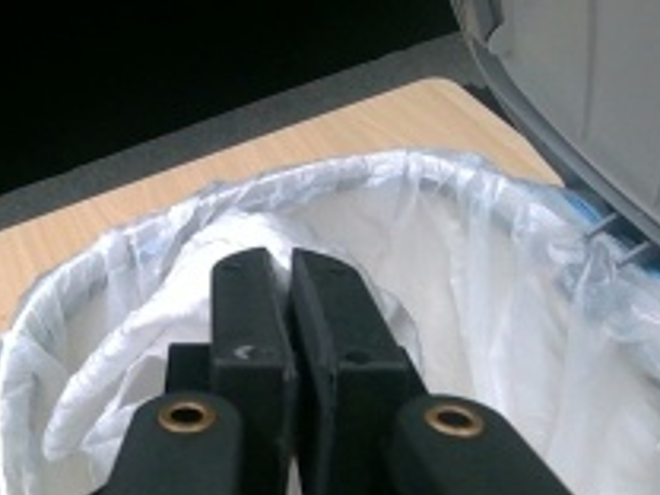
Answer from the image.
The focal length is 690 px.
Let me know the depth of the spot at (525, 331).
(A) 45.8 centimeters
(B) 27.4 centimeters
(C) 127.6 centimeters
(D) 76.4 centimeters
B

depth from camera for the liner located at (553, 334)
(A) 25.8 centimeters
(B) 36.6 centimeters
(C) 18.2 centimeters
A

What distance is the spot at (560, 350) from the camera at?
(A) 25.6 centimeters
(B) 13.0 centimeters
A

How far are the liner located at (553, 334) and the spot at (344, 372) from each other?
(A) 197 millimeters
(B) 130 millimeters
A

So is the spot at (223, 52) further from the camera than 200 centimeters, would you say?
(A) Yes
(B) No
B

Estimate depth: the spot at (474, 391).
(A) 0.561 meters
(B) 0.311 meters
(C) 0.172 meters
B

